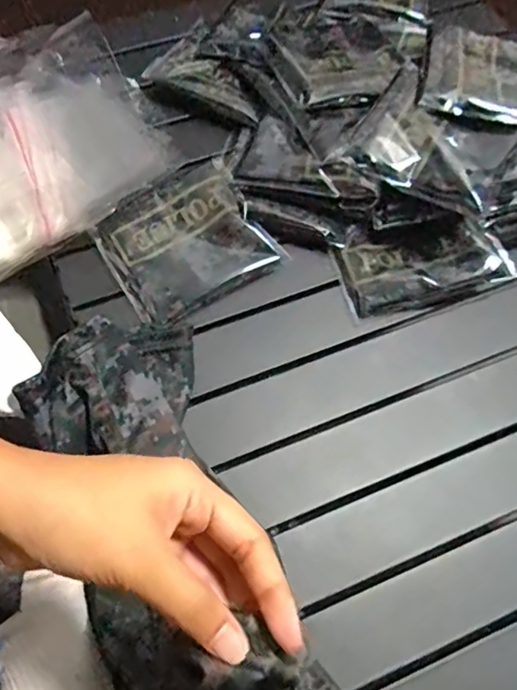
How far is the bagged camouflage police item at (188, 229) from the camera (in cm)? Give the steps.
Endpoints: (113, 275), (241, 204)
True size ≈ 13.1 cm
Size in pixels = √((241 − 113)² + (275 − 204)²) = 146 px
Focal length ≈ 540 px
Distance from the camera = focal length × true size / size in pixels = 540 × 13.1 / 146 = 48.5 cm
